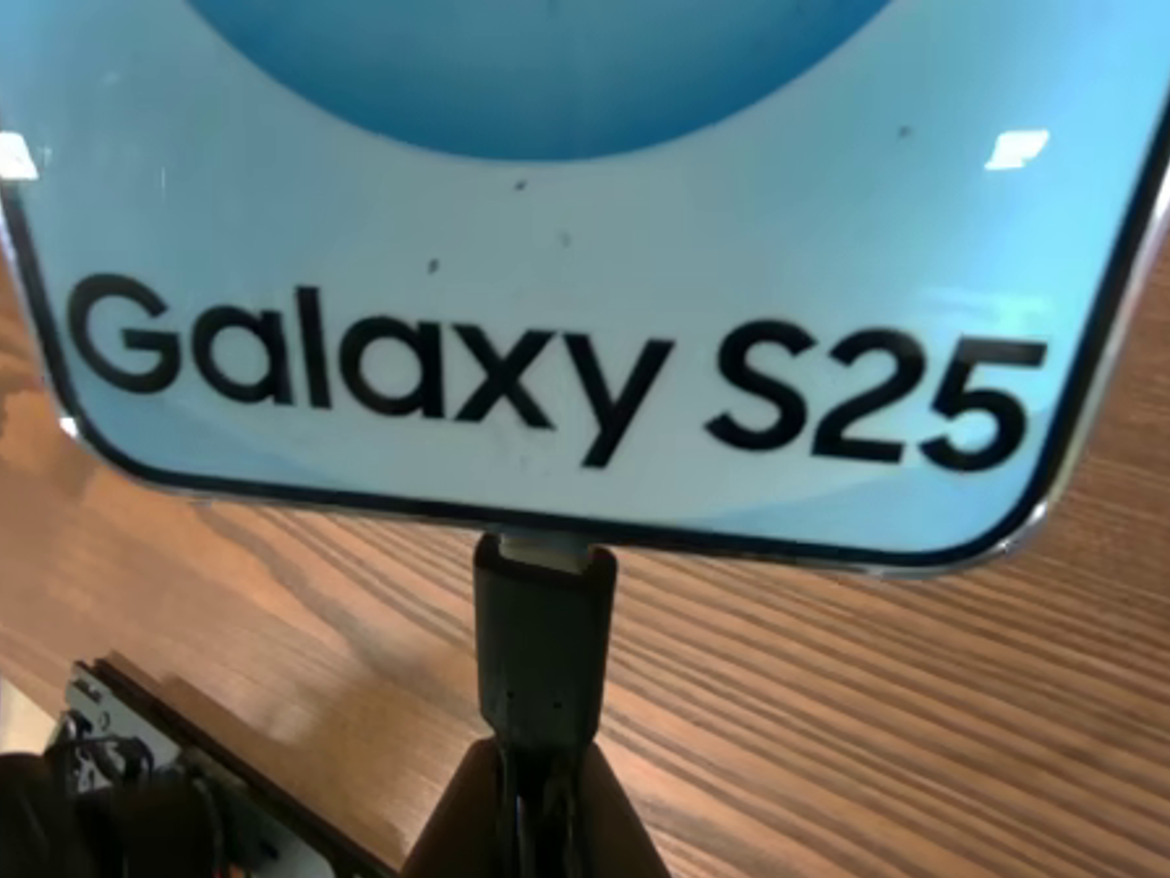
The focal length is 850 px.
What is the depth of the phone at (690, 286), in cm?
5.4
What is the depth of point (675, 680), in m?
0.34
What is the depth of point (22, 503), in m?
0.60
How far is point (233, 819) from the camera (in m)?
0.42
